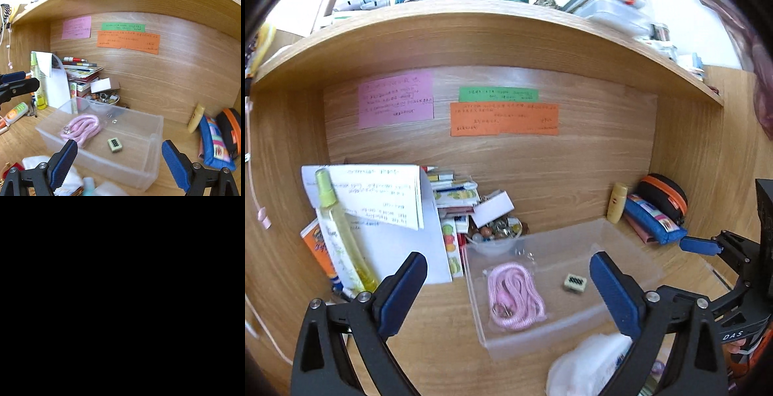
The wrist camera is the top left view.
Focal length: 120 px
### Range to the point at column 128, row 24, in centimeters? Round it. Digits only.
32

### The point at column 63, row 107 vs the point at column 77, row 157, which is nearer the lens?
point at column 77, row 157

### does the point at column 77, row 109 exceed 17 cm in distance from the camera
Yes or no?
yes

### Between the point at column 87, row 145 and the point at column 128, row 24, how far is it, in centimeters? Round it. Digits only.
37

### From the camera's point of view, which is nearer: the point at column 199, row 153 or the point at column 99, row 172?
point at column 99, row 172

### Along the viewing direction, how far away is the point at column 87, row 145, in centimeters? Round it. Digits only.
27

